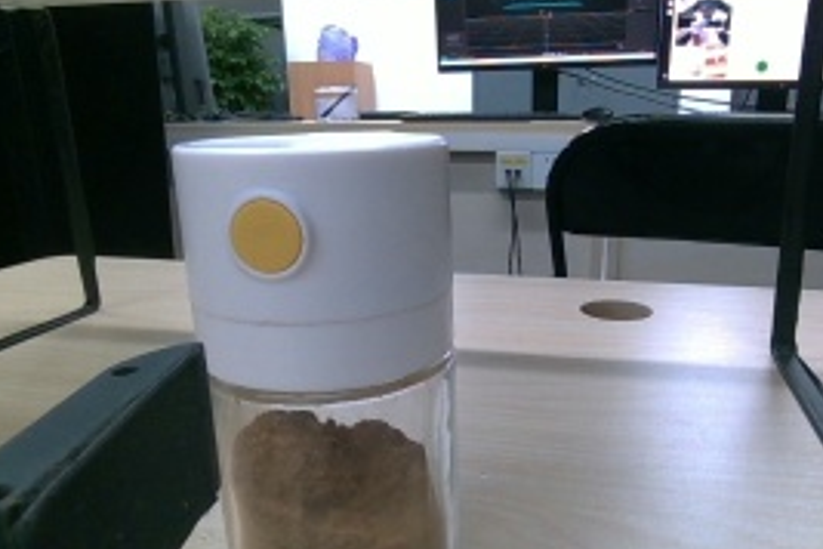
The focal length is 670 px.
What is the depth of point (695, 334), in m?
0.419
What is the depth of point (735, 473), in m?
0.262
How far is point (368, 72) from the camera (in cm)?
447.7
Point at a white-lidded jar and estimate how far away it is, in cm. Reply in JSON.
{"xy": [312, 211], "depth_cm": 12.5}
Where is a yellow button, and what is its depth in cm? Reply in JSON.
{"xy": [266, 232], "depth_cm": 12.5}
